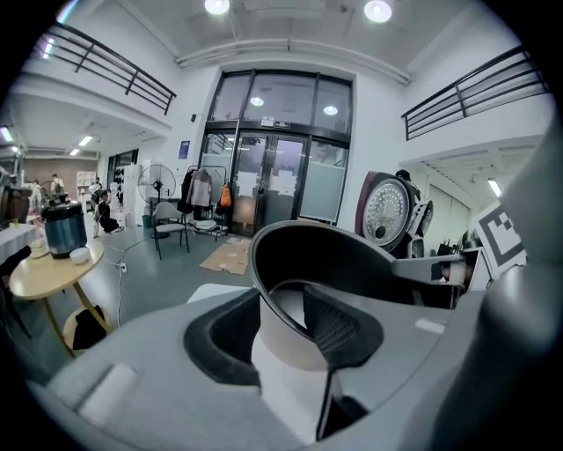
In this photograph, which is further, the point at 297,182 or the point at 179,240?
the point at 297,182

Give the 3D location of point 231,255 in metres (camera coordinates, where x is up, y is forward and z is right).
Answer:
(-0.531, 2.062, -0.772)

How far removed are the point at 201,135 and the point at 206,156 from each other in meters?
0.54

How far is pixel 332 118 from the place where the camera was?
7.992 feet

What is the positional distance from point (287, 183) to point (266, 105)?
6.408 ft

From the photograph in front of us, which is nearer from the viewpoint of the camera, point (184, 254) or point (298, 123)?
point (184, 254)

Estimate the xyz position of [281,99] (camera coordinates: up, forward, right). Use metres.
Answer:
(2.858, 2.415, 0.044)

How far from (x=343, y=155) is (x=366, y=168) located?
0.60 meters

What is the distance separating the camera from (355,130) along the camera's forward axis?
2216 mm

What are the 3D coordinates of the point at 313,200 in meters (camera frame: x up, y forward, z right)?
(0.504, 2.833, 0.754)

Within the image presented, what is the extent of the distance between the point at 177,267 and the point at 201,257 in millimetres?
413

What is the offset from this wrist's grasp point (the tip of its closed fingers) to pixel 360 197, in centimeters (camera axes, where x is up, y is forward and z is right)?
(13.1, 25.1, 23.7)

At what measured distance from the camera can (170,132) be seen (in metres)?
2.38

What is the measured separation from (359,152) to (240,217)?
2.94m

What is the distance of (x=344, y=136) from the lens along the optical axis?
2.44 m

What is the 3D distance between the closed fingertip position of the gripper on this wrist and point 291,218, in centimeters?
284.4

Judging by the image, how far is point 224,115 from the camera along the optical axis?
256.3cm

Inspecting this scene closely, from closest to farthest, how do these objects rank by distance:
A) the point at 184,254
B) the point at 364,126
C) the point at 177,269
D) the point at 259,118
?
1. the point at 177,269
2. the point at 184,254
3. the point at 364,126
4. the point at 259,118

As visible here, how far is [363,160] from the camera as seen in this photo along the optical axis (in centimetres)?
230.6

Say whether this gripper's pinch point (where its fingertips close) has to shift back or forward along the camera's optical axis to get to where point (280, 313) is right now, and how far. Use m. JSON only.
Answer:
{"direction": "back", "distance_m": 0.020}

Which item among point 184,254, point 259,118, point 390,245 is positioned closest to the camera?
point 390,245

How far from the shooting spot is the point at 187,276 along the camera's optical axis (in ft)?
4.46

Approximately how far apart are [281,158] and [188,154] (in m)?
2.14

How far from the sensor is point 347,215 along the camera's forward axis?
8.381ft

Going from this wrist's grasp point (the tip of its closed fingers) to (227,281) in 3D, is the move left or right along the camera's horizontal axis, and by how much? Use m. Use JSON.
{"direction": "left", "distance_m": 0.624}

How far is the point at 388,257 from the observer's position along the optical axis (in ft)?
0.47

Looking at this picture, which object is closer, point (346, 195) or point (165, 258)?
point (165, 258)
